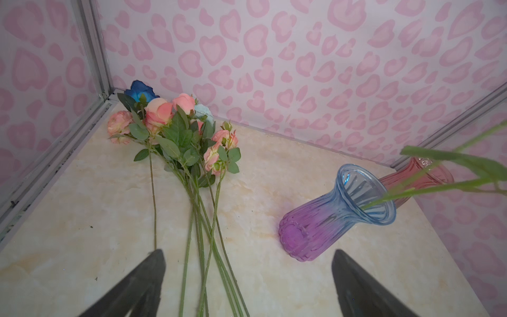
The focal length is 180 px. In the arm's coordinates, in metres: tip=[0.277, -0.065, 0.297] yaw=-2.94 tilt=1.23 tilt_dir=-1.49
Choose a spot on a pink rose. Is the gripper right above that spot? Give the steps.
Pink rose: pixel (185, 101)
Where the gripper would land: (187, 311)
Error right in the picture ~ -0.093 m
Error up in the picture ~ 0.365 m
Picture right, in the arm's axes = (cos(yaw), sin(yaw)) = (cos(-2.94), sin(-2.94)) = (-0.980, -0.200)
Picture up, in the arm's axes = (-sin(yaw), cos(yaw)) = (0.200, -0.980)
Move = error right * picture right + error up * picture up = -0.093 * (-0.980, -0.200) + 0.365 * (0.200, -0.980) = (0.164, -0.339) m
Goal = tip + move = (0.277, -0.065) + (0.164, -0.339) = (0.441, -0.404) m
Length of the move = sqrt(0.164**2 + (-0.339)**2) = 0.377 m
Lined up (within 0.02 m)? 0.377 >= 0.02, so no
